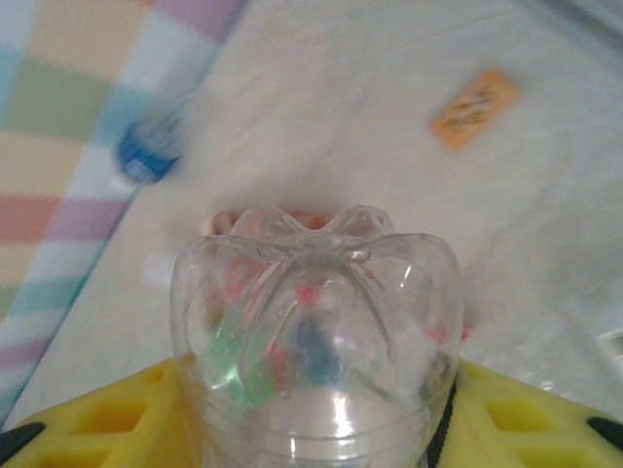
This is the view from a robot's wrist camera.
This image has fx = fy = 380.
Any idea how far the surface at [84, 120] is from the surface at [448, 242] (meters)? Return JSON.
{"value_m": 0.407}

Estimate the camera's range to the surface at [442, 71]. (in meters) Return JSON.
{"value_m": 0.312}

Check whether the distance from the camera to the surface at [74, 131] is below 0.6 m. Return JSON.
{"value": true}

